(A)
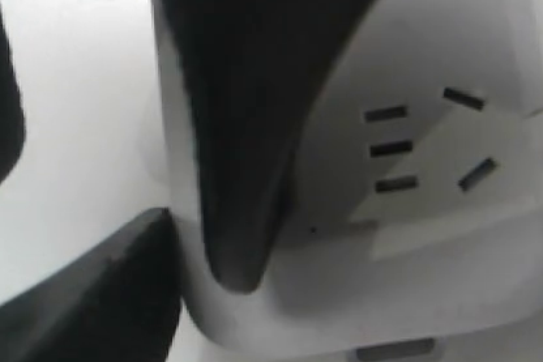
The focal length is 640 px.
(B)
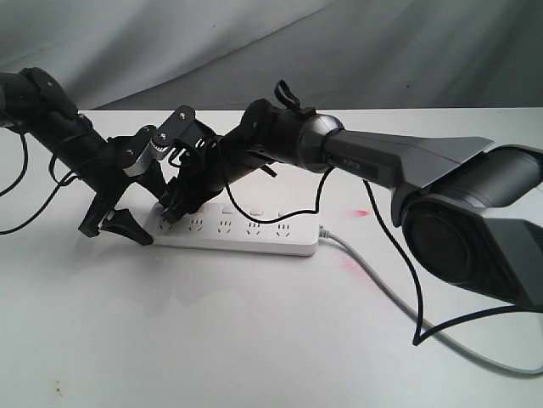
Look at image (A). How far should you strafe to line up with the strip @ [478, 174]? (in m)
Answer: Right: 0.017 m
